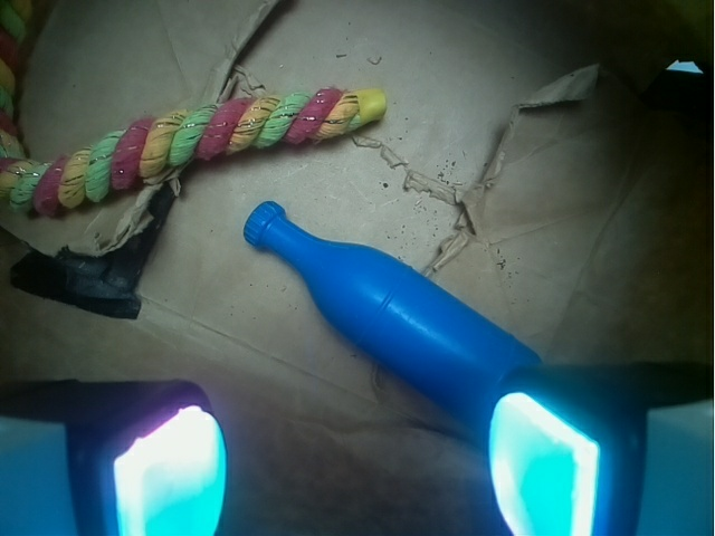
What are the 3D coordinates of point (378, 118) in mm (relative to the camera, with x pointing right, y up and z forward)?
(14, 56, 133)

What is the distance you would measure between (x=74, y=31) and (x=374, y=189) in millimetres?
142

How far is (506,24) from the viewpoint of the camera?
12.9 cm

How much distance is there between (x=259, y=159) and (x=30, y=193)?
8.5 centimetres

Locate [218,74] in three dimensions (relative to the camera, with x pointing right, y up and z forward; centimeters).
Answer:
(-4.6, 7.6, 13.6)

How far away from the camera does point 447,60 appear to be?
13.3 centimetres

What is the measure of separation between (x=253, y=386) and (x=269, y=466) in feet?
0.104

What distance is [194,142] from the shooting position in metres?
0.122

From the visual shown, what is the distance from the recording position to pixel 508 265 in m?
0.137

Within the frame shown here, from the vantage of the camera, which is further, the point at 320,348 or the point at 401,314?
the point at 320,348

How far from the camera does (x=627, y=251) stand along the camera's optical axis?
0.128 meters

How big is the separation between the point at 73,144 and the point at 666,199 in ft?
0.758

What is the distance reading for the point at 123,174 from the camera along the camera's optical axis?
0.401 ft

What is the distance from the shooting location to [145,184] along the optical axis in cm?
12.9

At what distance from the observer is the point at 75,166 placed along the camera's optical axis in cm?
12.1

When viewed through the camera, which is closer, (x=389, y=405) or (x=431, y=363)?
(x=431, y=363)

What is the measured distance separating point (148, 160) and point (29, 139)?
0.243 ft

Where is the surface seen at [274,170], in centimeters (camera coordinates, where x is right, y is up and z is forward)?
(-2.5, 4.0, 14.4)

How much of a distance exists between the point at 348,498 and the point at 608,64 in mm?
189

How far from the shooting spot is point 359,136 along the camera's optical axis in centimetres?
14.0
